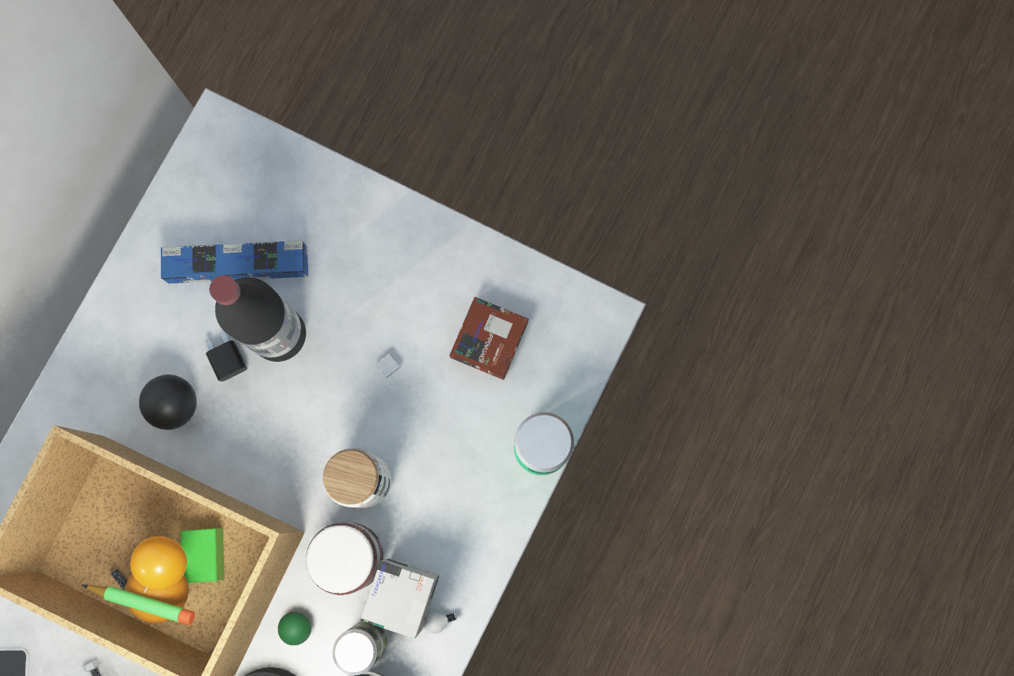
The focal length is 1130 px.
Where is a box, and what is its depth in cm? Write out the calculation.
Position in the image: (400, 598)
Edges: (389, 629), (411, 565)
Apparent size = √((411 - 389)² + (629 - 565)²) = 68 px
Real size ≈ 7.9 cm
Distance from the camera = focal length × real size / apparent size = 1130 × 7.9 / 68 = 131.3 cm
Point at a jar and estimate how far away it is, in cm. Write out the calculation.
Position in the image: (356, 478)
Edges: (357, 448), (357, 507)
Apparent size = 507 - 448 = 59 px
Real size ≈ 7.1 cm
Distance from the camera = focal length × real size / apparent size = 1130 × 7.1 / 59 = 136.0 cm
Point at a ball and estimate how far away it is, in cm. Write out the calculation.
Position in the image: (167, 402)
Edges: (139, 402), (196, 402)
Apparent size = 196 - 139 = 57 px
Real size ≈ 7.1 cm
Distance from the camera = focal length × real size / apparent size = 1130 × 7.1 / 57 = 140.8 cm
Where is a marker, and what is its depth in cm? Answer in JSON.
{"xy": [143, 603], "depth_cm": 134.8}
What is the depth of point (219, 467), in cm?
150.2
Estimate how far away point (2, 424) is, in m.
1.696
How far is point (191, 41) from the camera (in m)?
2.236
